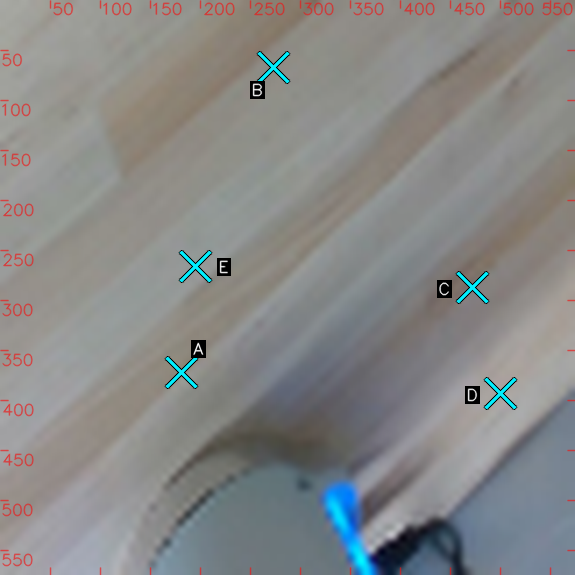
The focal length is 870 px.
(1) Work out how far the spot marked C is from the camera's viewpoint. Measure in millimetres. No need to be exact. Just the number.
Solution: 594
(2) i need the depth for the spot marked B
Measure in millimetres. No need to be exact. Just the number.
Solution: 433
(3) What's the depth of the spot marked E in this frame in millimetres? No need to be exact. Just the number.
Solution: 463
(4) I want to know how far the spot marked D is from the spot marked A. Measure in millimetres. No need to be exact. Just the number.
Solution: 280
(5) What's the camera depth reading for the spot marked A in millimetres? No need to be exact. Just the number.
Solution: 491
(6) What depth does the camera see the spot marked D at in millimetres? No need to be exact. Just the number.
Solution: 667
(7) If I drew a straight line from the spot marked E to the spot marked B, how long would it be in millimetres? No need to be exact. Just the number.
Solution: 90
